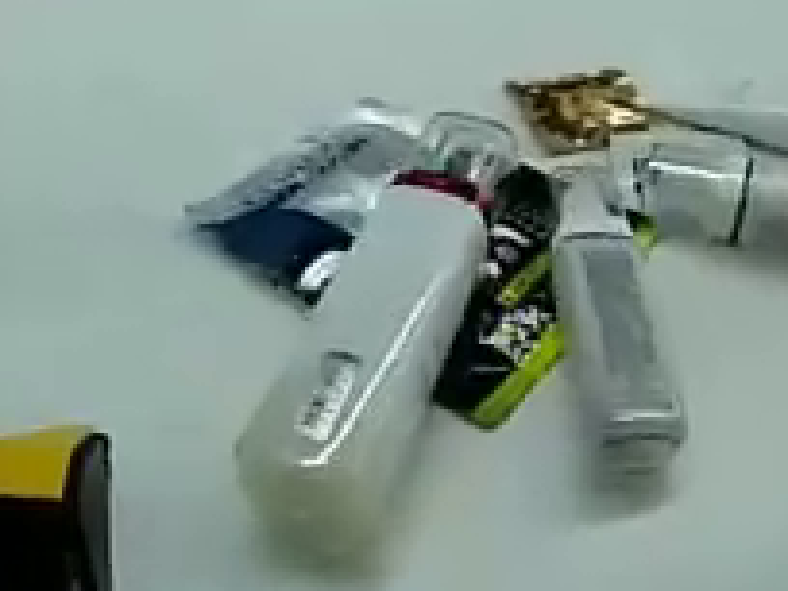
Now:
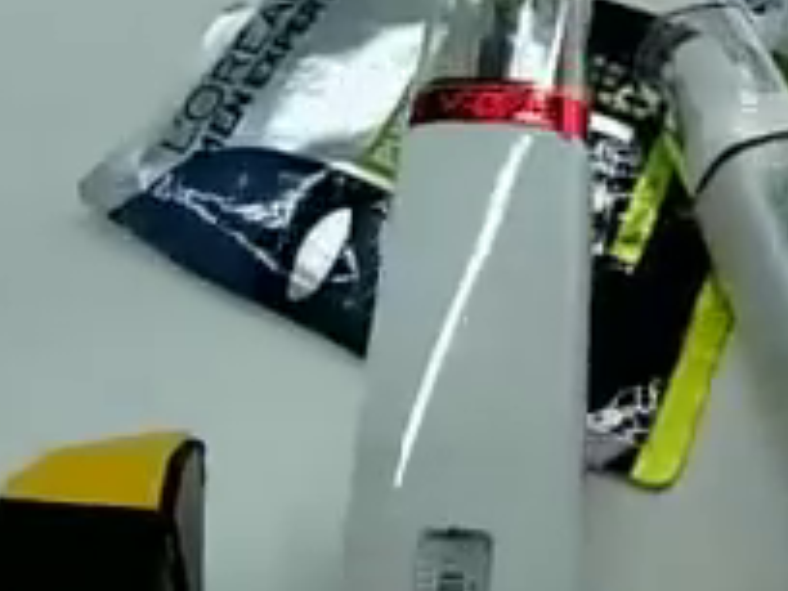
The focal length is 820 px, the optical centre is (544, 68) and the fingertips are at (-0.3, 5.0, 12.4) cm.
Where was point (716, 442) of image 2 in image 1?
[532, 410]
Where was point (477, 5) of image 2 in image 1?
[448, 150]
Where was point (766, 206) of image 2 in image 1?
[583, 265]
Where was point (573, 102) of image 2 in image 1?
[483, 197]
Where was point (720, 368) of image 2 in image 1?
[550, 371]
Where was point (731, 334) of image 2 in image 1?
[562, 353]
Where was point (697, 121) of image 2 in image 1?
[561, 233]
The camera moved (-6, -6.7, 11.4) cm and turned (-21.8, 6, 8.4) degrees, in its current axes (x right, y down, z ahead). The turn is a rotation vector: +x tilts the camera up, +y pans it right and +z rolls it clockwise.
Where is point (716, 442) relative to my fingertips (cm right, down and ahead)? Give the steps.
Match in image 1: (532, 410)
Lens distortion: large, but it has little effect on this depth
With the camera's turn undone = (532, 410) rotated by (21.8, -6, -8.4) degrees = (474, 86)
Disparity in y = 86 - 442 = -356 px
Pixels from centre = 86 - 68 = 18 px
Depth = (focal length * move down - pixels from centre * move ahead) / disparity = (820 * (-6.7) - 18 * 11.4) / (-356) = (-5494 - 205.2) / (-356) = -5699.2 / (-356) = 16.0 cm
Right of the camera: about 3.7 cm
Down from the camera: about 8.0 cm
Offset = (right, down, depth) - fingertips = (3.7, 8.0, 16.0) - (-0.3, 5.0, 12.4) = (4.0, 3.0, 3.6) cm
Would closing now pinch that exact spot? no
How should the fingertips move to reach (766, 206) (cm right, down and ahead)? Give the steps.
Match in image 1: (583, 265)
Lens distortion: small
With the camera's turn undone = (583, 265) rotated by (21.8, -6, -8.4) degrees = (501, -52)
Disparity in x = 501 - 766 = -265 px
Pixels from centre = 501 - 544 = -43 px
Depth = (focal length * move right - pixels from centre * move ahead) / disparity = (820 * (-6) - (-43) * 11.4) / (-265) = (-4920 - (-490.2)) / (-265) = -4429.8 / (-265) = 16.7 cm
Right of the camera: about 4.7 cm
Down from the camera: about 2.9 cm
Offset = (right, down, depth) - fingertips = (4.7, 2.9, 16.7) - (-0.3, 5.0, 12.4) = (5.0, -2.1, 4.3) cm
Would closing now pinch that exact spot? no
